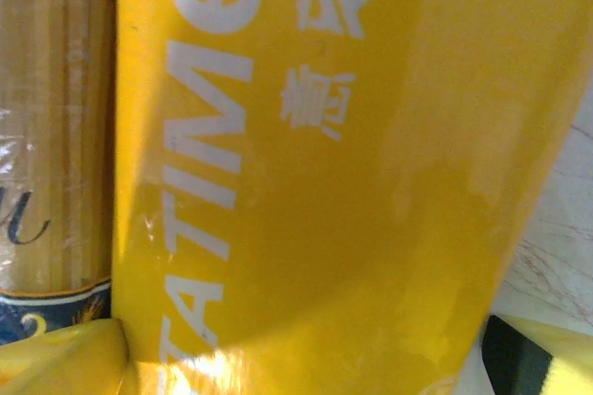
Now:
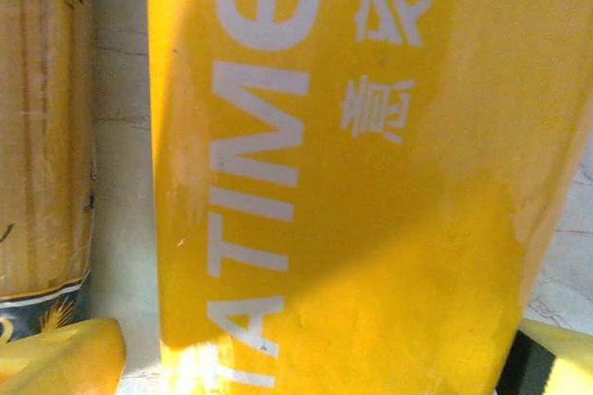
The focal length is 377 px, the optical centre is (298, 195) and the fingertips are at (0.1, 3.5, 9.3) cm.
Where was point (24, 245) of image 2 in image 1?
[58, 243]
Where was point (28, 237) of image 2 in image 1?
[62, 235]
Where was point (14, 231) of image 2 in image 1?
[50, 229]
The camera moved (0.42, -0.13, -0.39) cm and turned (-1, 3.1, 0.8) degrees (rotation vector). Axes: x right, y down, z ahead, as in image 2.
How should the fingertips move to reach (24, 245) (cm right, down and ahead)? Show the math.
In image 1: (58, 243)
Lens distortion: small
Corrected for the turn = (58, 243) rotated by (1, -3.1, -0.8) degrees = (30, 242)
Parallax in x = 30 − 24 = 6 px, too small to triangulate
Estimated depth ≈ 7.8 cm
Right of the camera = (x − centre x) × depth / focal length = (24 − 298) × 7.8 / 377 = -5.7 cm
Down from the camera = (y − centre y) × depth / focal length = (245 − 195) × 7.8 / 377 = 1.0 cm
Offset = (right, down, depth) − fingertips = (-5.7, 1.0, 7.8) − (0.1, 3.5, 9.3) = (-5.8, -2.5, -1.5) cm
If I closed now, would that point be between the fingertips? no
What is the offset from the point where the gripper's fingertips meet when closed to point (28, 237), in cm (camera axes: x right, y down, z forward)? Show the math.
In image 1: (62, 235)
Lens distortion: small
Corrected for the turn = (62, 235) rotated by (1, -3.1, -0.8) degrees = (34, 233)
Parallax in x = 34 − 28 = 6 px, too small to triangulate
Estimated depth ≈ 7.8 cm
Right of the camera = (x − centre x) × depth / focal length = (28 − 298) × 7.8 / 377 = -5.6 cm
Down from the camera = (y − centre y) × depth / focal length = (237 − 195) × 7.8 / 377 = 0.9 cm
Offset = (right, down, depth) − fingertips = (-5.6, 0.9, 7.8) − (0.1, 3.5, 9.3) = (-5.7, -2.6, -1.5) cm
If I closed now, would that point be between the fingertips? no
